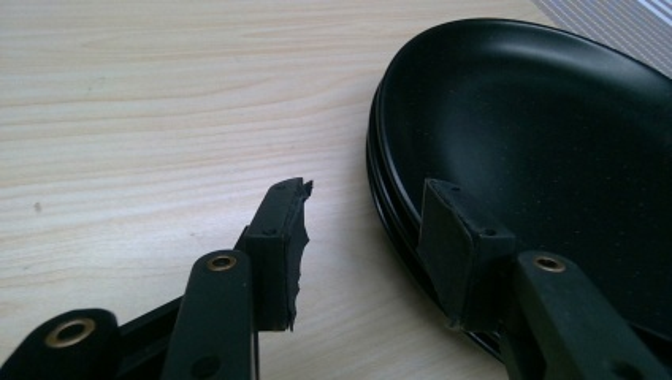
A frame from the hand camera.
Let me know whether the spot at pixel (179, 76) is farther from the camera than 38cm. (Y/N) N
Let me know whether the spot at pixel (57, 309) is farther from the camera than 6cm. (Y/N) Y
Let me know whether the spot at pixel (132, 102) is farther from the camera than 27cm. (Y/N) N
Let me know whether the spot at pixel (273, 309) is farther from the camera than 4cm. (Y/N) Y
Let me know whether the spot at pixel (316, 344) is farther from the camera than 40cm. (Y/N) N
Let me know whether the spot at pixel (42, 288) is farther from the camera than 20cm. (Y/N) N
